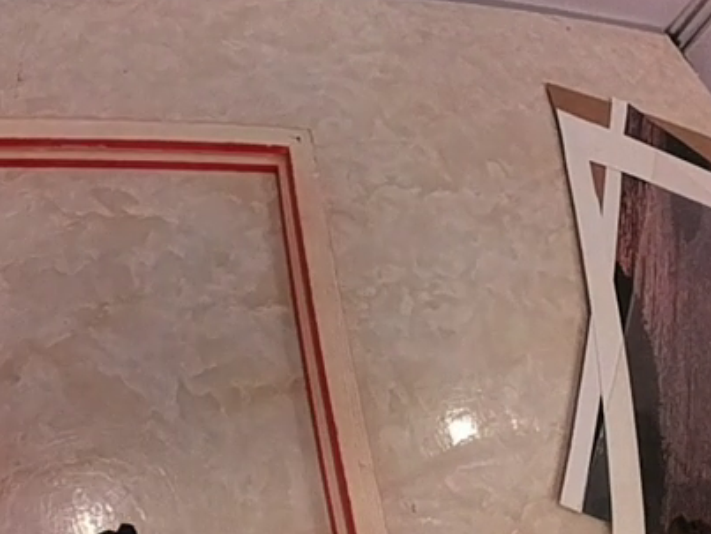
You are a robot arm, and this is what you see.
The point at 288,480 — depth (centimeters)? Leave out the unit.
28.5
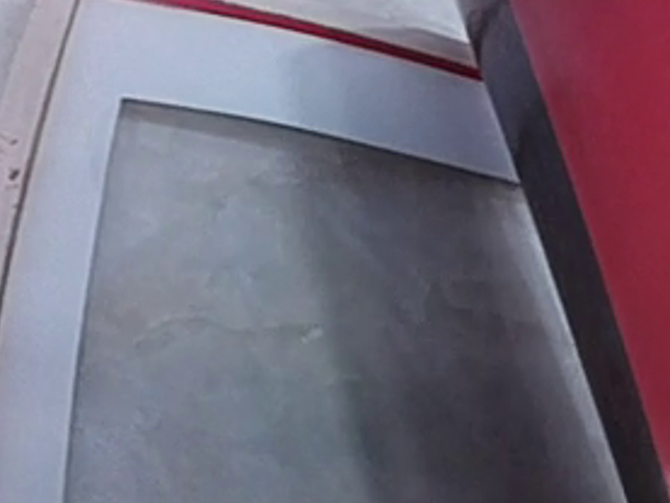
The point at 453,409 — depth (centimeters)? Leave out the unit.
28.2
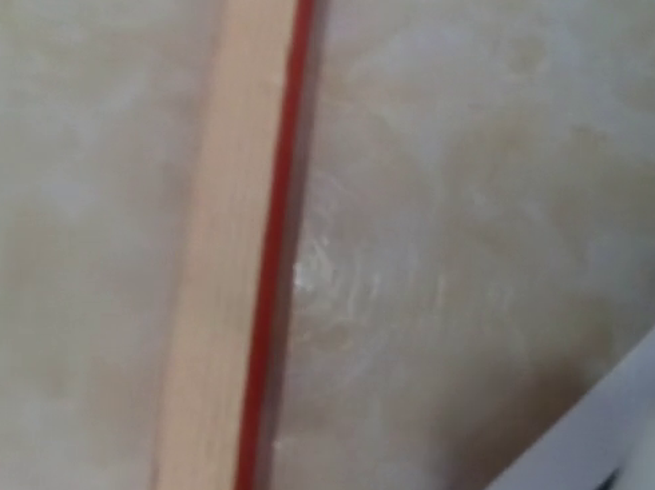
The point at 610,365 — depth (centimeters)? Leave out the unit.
13.5
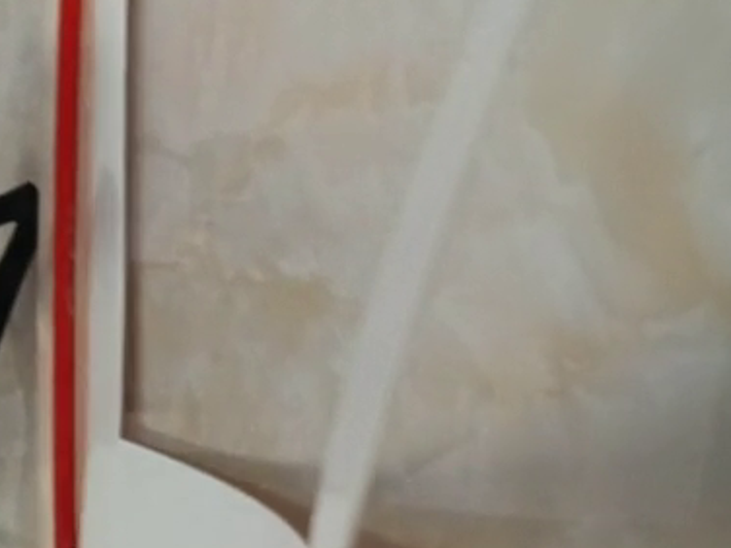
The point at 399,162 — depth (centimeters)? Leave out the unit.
22.0
